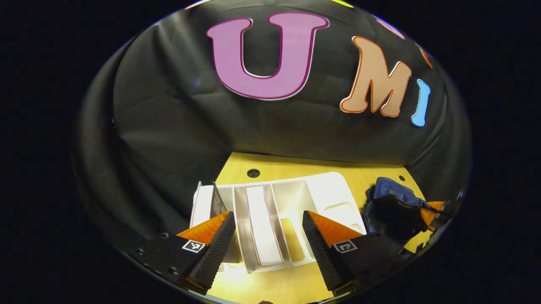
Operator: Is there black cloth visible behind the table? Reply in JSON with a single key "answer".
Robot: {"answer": "yes"}
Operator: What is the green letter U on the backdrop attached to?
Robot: The letter U is purple or pink rather than green, and it is on the black backdrop.
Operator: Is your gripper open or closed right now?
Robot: Open
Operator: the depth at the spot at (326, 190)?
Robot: approximately 0.281 metres
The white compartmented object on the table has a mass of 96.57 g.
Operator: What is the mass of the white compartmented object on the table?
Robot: 96.57 g
